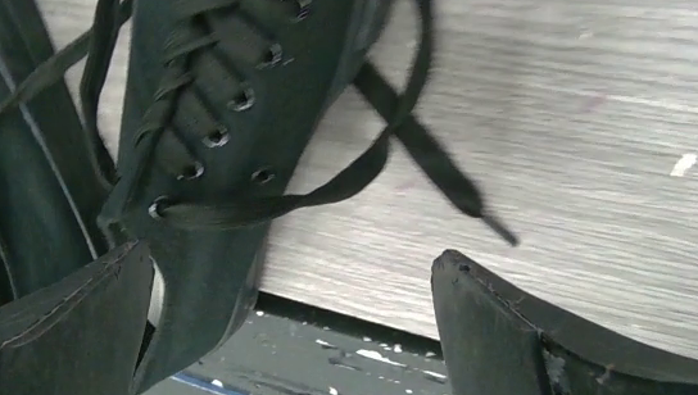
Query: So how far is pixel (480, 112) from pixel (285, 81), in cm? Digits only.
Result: 7.3
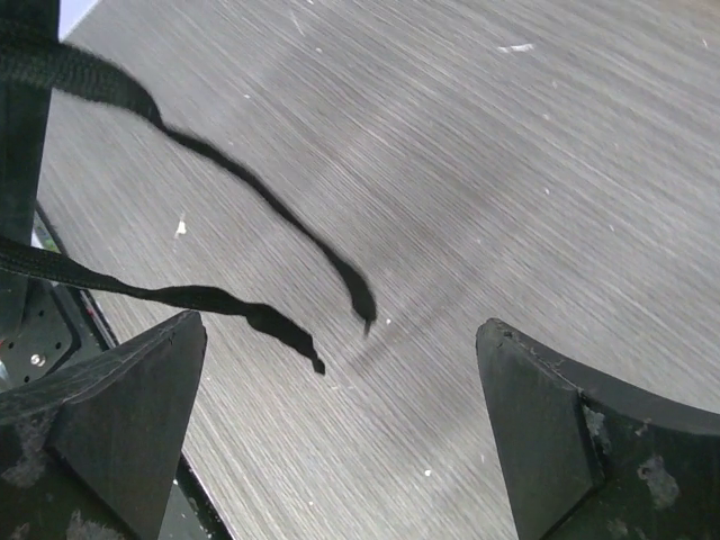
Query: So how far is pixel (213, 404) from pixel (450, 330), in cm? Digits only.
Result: 17.7
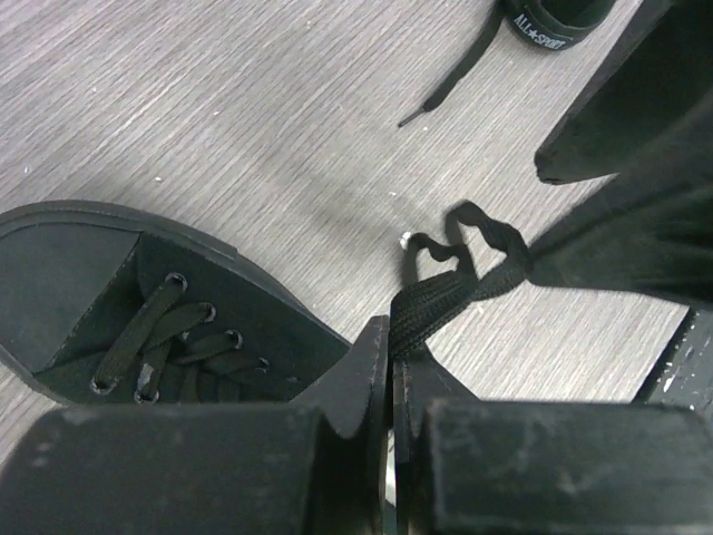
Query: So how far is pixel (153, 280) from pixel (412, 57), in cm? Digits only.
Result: 19.2
